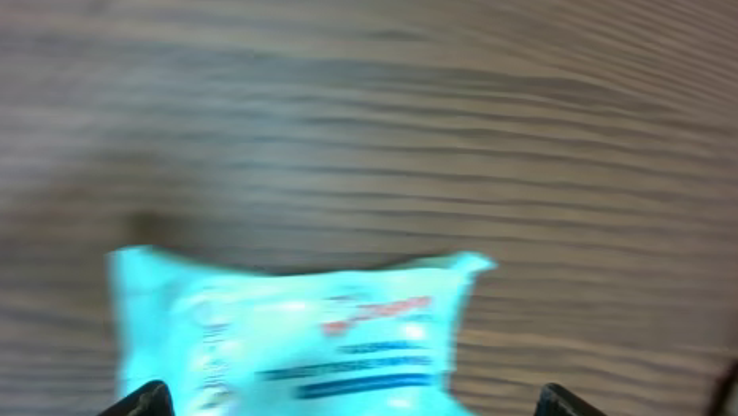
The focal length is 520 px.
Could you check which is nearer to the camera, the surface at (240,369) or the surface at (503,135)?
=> The surface at (240,369).
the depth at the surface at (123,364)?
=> About 17.4 centimeters.
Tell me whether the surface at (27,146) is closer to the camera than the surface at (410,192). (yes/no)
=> Yes.
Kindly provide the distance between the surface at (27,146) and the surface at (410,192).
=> About 14.0 centimeters.
